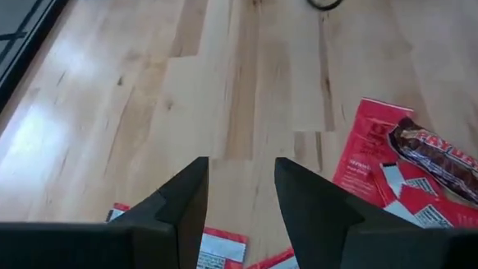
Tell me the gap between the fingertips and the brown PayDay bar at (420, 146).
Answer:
216 millimetres
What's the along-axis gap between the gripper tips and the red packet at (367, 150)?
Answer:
140 millimetres
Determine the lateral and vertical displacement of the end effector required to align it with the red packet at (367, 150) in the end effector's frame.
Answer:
Right by 138 millimetres / down by 59 millimetres
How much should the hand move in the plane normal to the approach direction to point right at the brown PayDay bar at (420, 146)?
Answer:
Right by 173 millimetres / down by 46 millimetres
